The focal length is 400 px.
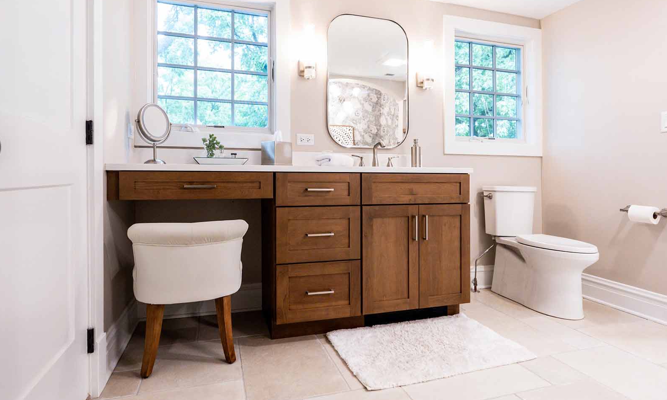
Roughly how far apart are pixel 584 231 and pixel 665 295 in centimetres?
65

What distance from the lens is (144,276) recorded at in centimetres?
167

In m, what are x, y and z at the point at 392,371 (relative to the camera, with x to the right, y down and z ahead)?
(0.25, 0.72, 1.70)

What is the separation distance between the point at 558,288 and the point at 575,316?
18cm

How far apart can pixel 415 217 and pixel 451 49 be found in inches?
58.3

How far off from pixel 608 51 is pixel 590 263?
1.44 meters

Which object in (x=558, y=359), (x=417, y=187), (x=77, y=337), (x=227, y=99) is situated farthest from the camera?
(x=227, y=99)

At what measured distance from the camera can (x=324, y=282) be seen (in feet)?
6.73

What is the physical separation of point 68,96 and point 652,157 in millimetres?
2918

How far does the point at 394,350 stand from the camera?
6.22 ft

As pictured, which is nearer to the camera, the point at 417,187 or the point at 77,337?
the point at 77,337

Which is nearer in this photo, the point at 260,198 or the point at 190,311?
the point at 260,198

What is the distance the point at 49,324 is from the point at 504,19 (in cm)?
332

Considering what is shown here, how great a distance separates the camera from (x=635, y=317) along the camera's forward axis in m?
2.31

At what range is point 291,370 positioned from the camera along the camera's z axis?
177 centimetres

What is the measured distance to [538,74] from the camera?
3077 mm

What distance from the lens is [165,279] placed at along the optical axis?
5.47ft

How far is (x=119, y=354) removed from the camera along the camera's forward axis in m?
1.94

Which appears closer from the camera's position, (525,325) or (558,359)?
(558,359)

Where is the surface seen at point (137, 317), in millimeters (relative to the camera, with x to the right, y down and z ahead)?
(-1091, 653, 2387)

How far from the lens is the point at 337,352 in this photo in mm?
1913

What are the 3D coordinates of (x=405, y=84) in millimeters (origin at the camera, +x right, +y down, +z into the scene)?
(517, -827, 2781)

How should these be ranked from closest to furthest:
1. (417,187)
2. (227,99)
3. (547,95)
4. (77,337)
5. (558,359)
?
(77,337) → (558,359) → (417,187) → (227,99) → (547,95)
